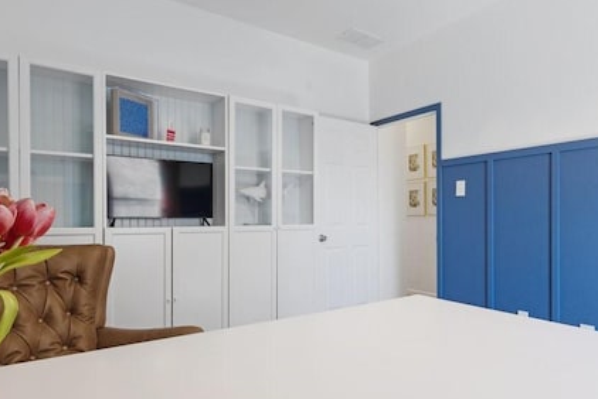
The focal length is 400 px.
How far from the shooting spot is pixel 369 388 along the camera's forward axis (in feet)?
2.42

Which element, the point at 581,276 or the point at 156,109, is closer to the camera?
the point at 581,276

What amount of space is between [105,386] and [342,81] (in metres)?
3.85

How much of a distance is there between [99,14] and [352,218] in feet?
8.81

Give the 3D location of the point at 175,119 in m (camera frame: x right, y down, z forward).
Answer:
(-0.95, -0.62, 3.21)

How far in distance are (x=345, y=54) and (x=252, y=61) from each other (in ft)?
3.57

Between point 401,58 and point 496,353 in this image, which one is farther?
point 401,58

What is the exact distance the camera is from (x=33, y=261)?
1.98 ft

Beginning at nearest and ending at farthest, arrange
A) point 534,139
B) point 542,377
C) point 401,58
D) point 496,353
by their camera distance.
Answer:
point 542,377 → point 496,353 → point 534,139 → point 401,58

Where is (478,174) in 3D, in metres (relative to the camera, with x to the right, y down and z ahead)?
(1.49, -0.20, 3.27)

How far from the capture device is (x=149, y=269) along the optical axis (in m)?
2.74

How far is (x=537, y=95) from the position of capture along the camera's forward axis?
2874 mm

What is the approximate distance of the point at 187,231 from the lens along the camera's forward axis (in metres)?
2.89

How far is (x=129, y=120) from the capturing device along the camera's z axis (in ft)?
9.27

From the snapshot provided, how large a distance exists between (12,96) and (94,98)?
0.42 metres

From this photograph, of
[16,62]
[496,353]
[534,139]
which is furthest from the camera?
[534,139]

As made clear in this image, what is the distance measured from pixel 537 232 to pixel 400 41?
2.18 meters

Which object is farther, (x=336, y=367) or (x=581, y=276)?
(x=581, y=276)

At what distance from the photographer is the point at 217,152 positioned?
3224 millimetres

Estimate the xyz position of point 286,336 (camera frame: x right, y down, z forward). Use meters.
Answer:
(-0.03, 0.38, 1.11)

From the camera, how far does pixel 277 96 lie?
3746 millimetres

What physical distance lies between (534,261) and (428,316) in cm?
204

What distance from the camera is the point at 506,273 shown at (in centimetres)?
304
